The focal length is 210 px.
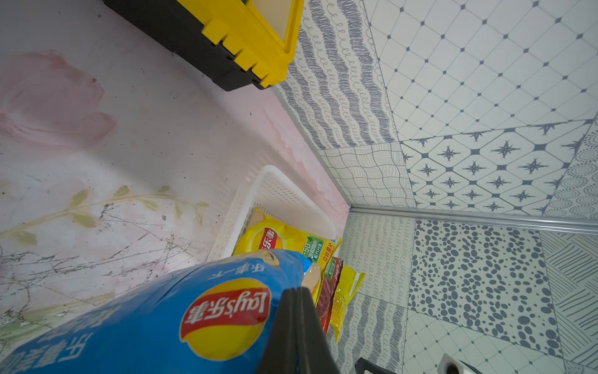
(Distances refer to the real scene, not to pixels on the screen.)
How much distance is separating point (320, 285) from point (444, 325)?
0.543 m

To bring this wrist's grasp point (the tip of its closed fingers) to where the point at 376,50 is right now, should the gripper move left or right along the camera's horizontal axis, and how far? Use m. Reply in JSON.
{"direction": "right", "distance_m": 0.168}

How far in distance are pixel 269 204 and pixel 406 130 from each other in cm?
41.1

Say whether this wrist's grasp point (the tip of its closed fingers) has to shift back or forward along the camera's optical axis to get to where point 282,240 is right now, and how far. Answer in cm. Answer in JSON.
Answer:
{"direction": "forward", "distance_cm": 32.2}

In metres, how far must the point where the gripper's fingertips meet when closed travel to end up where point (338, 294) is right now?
0.473

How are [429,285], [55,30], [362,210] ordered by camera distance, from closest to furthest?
1. [55,30]
2. [429,285]
3. [362,210]

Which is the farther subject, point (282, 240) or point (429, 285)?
point (429, 285)

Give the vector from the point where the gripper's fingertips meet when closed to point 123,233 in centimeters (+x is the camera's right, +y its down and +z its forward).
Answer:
(-25.7, 2.2, 21.9)

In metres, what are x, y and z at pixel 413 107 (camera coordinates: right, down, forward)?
(0.286, -0.168, 0.505)

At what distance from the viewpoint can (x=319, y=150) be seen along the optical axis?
76.7 cm

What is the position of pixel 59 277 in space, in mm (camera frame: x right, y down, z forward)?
(-297, 113, 264)

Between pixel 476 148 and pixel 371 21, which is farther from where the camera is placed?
pixel 476 148

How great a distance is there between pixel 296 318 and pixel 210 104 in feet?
1.422

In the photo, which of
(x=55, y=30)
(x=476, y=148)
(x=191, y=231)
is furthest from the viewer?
(x=476, y=148)

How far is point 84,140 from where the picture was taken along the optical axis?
282 mm

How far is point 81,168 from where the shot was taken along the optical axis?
0.279 meters

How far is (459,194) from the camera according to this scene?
699mm

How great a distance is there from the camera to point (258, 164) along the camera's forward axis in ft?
1.731

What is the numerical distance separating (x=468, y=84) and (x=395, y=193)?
1.525 ft

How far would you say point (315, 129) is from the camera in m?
0.683

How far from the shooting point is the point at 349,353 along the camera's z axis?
29.14 inches

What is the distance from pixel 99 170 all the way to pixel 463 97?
67.0 cm

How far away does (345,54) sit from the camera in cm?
46.1

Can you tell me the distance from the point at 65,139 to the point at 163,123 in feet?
0.400

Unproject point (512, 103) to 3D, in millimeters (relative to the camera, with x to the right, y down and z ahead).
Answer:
(442, -149, 425)

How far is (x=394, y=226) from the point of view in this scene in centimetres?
89.7

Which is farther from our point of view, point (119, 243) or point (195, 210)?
point (195, 210)
